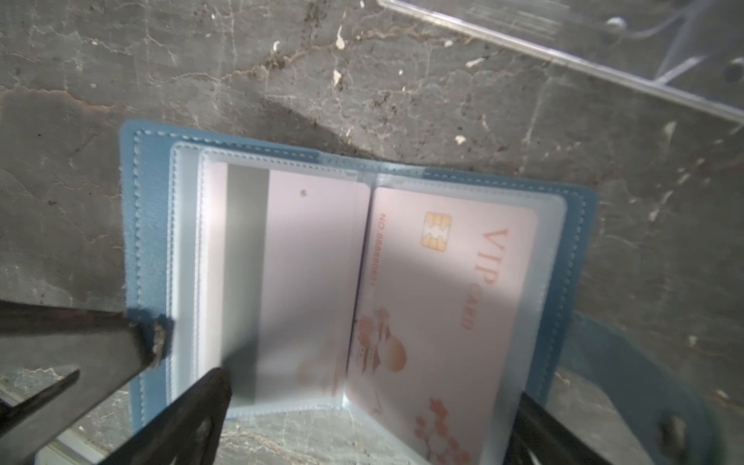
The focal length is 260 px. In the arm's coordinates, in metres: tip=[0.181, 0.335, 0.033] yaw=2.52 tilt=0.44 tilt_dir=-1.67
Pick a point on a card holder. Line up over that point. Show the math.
Card holder: at (148, 225)
Spot straight below the gripper: (357, 369)
Gap right in the image ≈ -0.057 m
Gap up in the image ≈ 0.054 m
Image right, in the arm's axes = (cos(yaw), sin(yaw)) = (cos(2.52), sin(2.52)) = (-0.813, 0.582)
Image up, in the arm's axes = (-sin(yaw), cos(yaw)) = (-0.582, -0.813)
Move = gap right × image right + gap up × image up = -0.057 × (-0.813, 0.582) + 0.054 × (-0.582, -0.813) = (0.015, -0.077) m
Target = tip + move = (0.181, 0.335) + (0.015, -0.077) = (0.196, 0.258) m
Distance to move = √(0.015² + (-0.077)²) = 0.078 m
Lined up already (within 0.02 m)? 0.078 ≥ 0.02, so no
